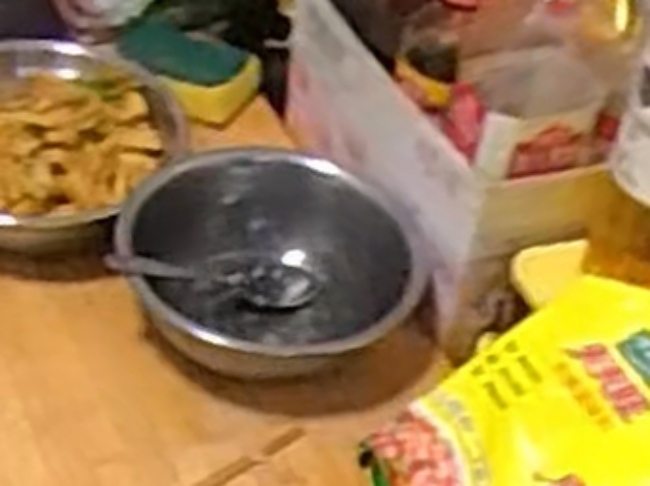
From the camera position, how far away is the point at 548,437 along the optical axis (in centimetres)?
78.0

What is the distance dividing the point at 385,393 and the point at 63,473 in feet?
0.65

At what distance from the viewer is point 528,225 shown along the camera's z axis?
0.86 metres

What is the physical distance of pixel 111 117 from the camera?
0.95m

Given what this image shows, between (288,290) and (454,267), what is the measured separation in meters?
0.11

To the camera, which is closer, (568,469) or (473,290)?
(568,469)

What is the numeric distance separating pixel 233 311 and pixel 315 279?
5.9 cm

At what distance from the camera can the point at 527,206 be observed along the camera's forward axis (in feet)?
2.79

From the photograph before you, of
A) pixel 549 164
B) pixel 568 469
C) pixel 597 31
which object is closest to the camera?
pixel 568 469

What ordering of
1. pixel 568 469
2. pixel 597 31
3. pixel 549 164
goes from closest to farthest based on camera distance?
pixel 568 469 → pixel 549 164 → pixel 597 31

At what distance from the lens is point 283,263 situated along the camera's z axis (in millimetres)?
915

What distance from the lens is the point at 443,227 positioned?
2.851ft

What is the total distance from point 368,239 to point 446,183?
78mm

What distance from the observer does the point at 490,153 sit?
838 millimetres

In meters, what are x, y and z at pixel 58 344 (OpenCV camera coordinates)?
(-0.156, 0.059, 0.858)

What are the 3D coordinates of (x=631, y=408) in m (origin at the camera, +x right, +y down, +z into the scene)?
(0.155, 0.085, 0.771)

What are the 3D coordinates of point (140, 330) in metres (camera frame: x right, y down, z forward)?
(-0.109, 0.052, 0.873)

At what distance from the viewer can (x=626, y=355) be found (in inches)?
30.68

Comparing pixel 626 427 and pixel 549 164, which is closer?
pixel 626 427

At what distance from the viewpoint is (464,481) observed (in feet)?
2.59

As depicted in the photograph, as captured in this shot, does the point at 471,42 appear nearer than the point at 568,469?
No

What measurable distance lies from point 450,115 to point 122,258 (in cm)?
20.3

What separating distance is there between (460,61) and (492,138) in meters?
0.07
